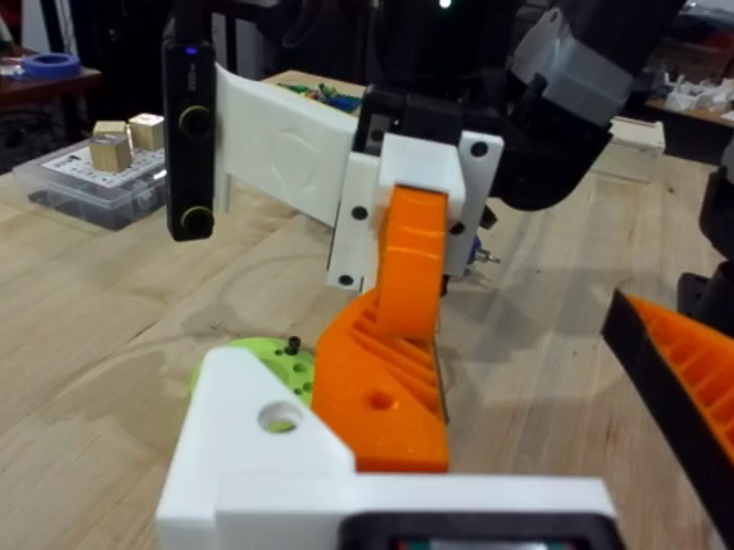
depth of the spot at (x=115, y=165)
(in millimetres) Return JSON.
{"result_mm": 547}

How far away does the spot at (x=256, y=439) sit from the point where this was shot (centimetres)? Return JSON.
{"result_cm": 7.8}

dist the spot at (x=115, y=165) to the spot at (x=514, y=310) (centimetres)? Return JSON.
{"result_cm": 40.7}

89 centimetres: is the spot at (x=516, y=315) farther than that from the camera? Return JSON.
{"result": false}

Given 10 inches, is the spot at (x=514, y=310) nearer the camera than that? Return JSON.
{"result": false}

